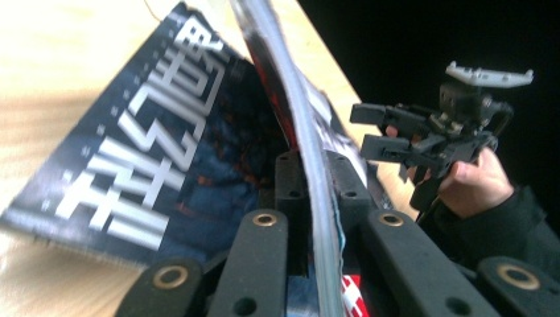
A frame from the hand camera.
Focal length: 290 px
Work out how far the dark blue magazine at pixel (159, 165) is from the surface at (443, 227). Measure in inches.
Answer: 12.4 inches
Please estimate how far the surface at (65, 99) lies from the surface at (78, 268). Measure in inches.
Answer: 4.1 inches
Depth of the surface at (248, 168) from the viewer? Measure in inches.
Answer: 7.2 inches
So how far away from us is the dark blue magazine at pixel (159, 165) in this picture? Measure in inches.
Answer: 5.6 inches
